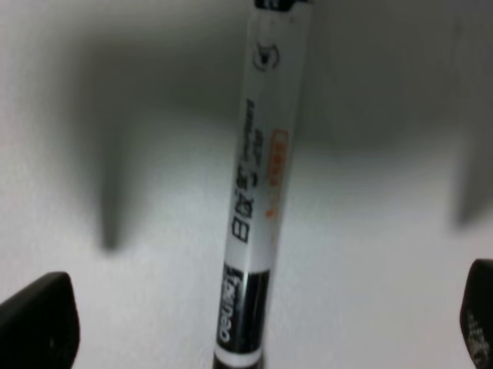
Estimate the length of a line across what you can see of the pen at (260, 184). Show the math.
Actual size ≈ 1.4 cm
Edge pixels: (234, 181), (283, 187)
Apparent size = √((283 - 234)² + (187 - 181)²) = 49 px
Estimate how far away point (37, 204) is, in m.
0.139
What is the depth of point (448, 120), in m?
0.135
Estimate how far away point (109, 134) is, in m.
0.133
